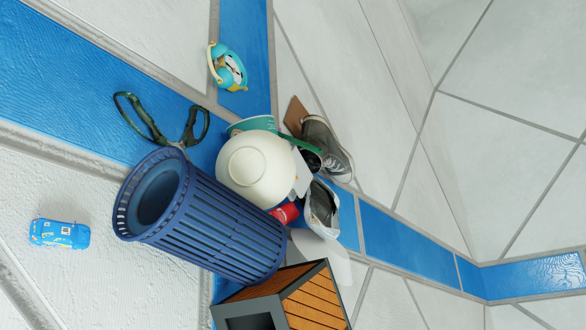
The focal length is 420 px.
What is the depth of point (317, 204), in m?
0.933
